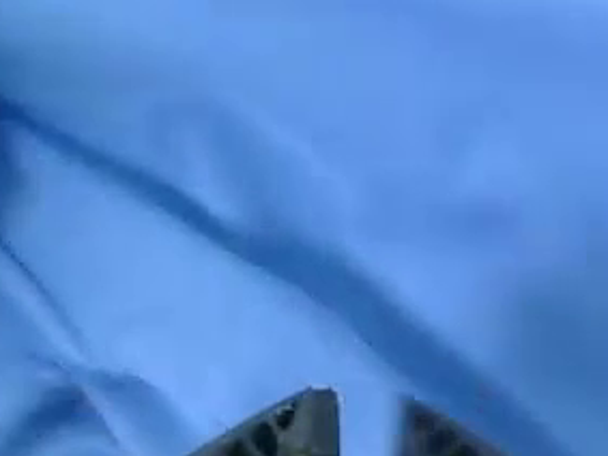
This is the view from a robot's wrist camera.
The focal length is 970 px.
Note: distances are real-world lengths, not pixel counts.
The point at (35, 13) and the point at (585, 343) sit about 0.12 metres from each other.
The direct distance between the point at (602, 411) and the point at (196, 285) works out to 0.08 metres.
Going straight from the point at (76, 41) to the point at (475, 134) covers 0.08 metres.
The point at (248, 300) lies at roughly 0.19 metres from the camera.
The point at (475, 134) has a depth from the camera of 0.19 metres.
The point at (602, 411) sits 0.18 metres from the camera.
